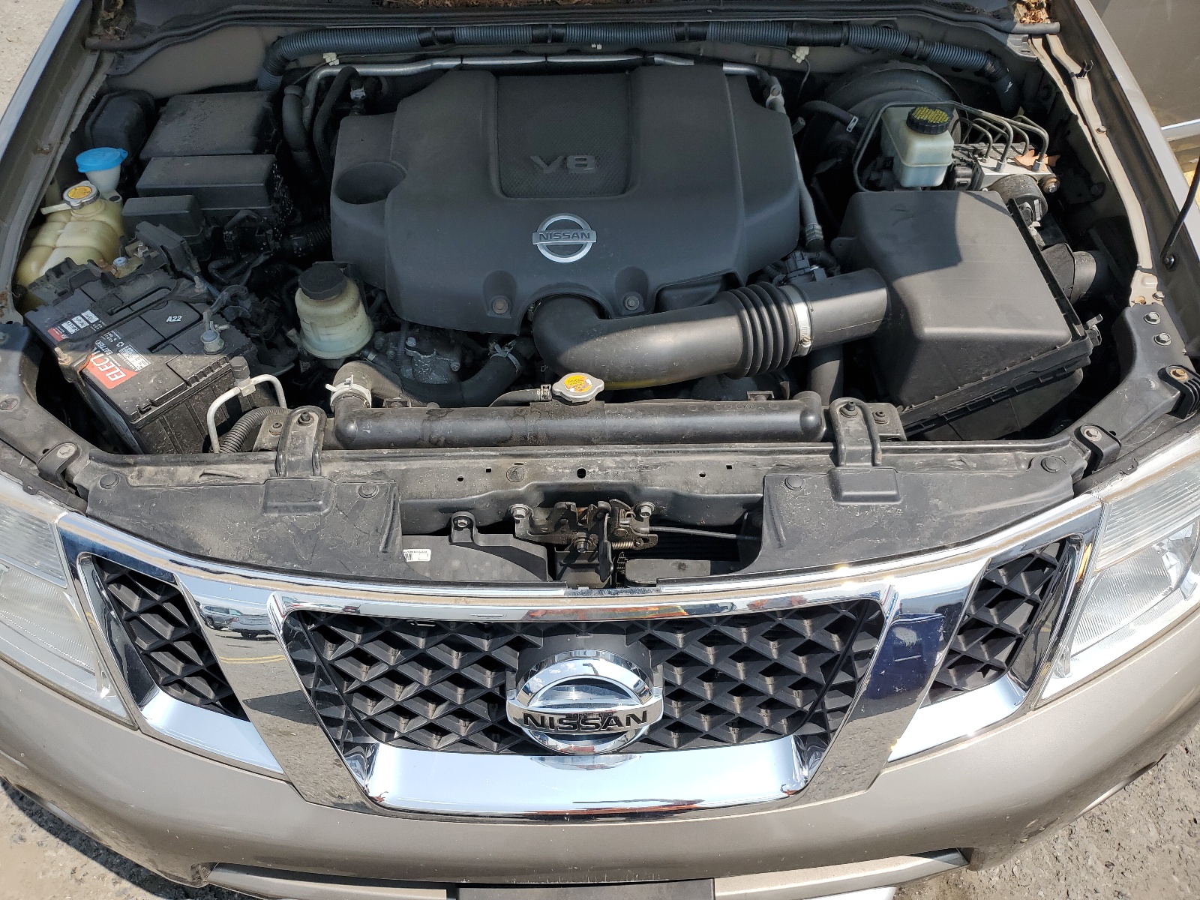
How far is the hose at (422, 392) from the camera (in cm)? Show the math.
Edge pixels: (334, 378), (535, 350)
Real span ≈ 27.9 cm
Span in the image = √((535 - 334)² + (378 - 350)²) = 203 px
Focal length ≈ 900 px
Distance = focal length × real span / span in the image = 900 × 27.9 / 203 = 123.7 cm
